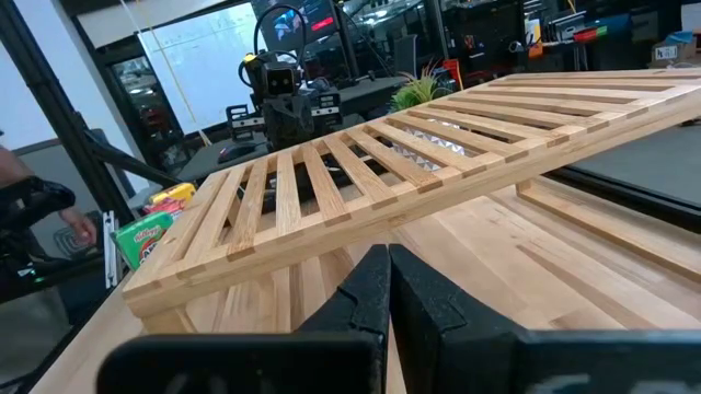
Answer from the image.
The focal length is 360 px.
- Could you tell me how far apart point (46, 371) and point (160, 150) really are? [cm]
= 359.1
- What is the depth value of point (399, 316)? [cm]
= 8.7
- What depth would a depth sensor at the camera report for point (493, 41)? [cm]
= 292.8
- Measure the straight-line distance from point (554, 62) to point (203, 254). [cm]
= 336.6
- What's the camera depth reading for point (142, 282)? [cm]
= 18.7
